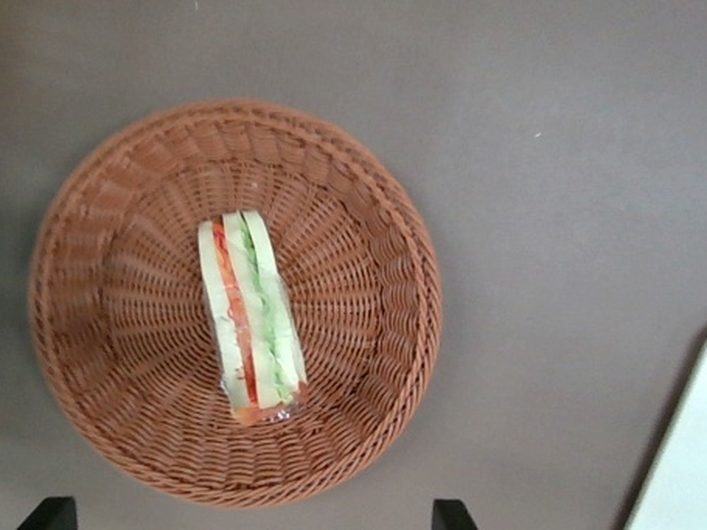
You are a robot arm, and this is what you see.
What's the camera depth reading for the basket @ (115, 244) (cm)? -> Depth: 45 centimetres.
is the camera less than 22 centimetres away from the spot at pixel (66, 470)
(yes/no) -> No
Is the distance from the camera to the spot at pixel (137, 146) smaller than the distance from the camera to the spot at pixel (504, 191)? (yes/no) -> Yes
